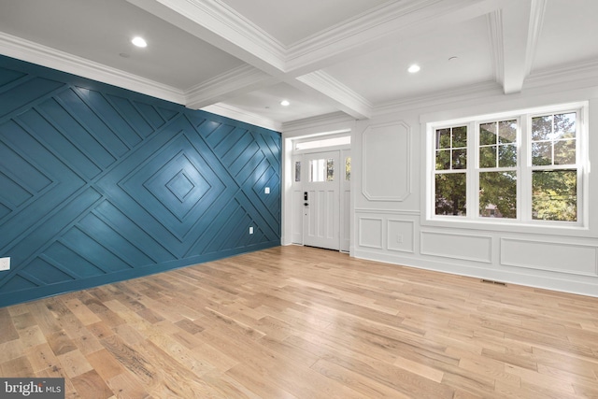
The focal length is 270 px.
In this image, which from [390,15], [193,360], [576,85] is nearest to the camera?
[193,360]

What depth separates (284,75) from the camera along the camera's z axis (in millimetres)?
3004

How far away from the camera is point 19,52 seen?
278 cm

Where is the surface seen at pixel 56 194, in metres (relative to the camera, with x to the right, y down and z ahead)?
(-2.67, -0.05, 3.01)

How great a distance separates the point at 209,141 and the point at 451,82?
3682 millimetres

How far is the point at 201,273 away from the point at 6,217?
6.89 ft

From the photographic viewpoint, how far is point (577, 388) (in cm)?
161

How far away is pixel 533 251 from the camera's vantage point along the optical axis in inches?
134

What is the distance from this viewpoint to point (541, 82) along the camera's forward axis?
131 inches

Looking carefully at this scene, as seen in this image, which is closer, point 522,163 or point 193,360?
point 193,360

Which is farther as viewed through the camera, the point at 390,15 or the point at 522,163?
the point at 522,163

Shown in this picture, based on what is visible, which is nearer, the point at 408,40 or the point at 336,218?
the point at 408,40

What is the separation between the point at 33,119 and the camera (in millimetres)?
2861

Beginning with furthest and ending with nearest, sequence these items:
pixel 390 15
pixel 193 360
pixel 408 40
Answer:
pixel 408 40
pixel 390 15
pixel 193 360

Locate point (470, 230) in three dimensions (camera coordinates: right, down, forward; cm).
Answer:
(240, 43, 384)

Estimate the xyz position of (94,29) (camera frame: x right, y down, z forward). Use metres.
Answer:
(-1.91, -1.59, 2.56)

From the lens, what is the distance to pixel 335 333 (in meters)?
2.22

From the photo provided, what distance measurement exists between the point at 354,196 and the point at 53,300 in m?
4.28

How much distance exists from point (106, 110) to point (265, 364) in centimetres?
348

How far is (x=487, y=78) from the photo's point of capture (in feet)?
11.5

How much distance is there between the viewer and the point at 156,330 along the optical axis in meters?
2.23

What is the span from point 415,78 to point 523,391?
3317 millimetres

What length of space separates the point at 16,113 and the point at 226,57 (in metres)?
2.19
